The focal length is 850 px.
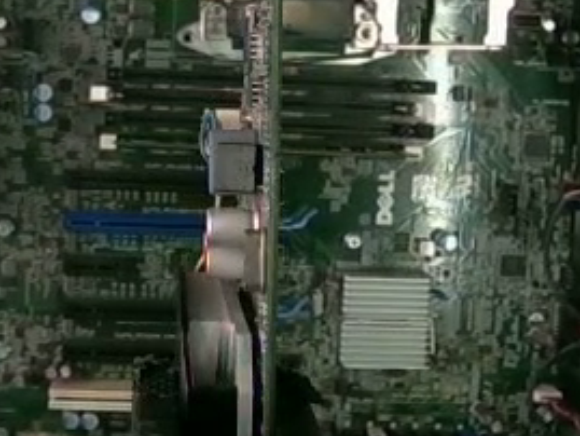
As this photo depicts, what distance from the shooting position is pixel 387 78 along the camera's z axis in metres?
0.40

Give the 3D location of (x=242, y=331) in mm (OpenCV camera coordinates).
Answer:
(-8, 18, 140)

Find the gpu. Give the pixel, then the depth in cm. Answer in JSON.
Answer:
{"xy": [231, 320], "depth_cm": 14.3}

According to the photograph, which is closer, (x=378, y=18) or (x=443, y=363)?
(x=378, y=18)

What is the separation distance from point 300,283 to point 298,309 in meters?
0.01

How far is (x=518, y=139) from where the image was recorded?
41.7 centimetres

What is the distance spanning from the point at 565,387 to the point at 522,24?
0.579 feet

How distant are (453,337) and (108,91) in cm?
20.3

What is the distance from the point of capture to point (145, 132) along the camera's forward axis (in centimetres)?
38.8

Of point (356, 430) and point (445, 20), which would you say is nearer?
point (445, 20)

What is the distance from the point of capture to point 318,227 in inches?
16.10

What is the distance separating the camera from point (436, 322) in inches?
16.74

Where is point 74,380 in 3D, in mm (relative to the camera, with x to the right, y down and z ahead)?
(-102, 77, 400)

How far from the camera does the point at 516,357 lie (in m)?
0.43

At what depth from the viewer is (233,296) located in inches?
5.91

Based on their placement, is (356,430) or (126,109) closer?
(126,109)

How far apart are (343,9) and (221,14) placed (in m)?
0.06

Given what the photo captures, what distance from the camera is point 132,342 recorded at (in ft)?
1.32
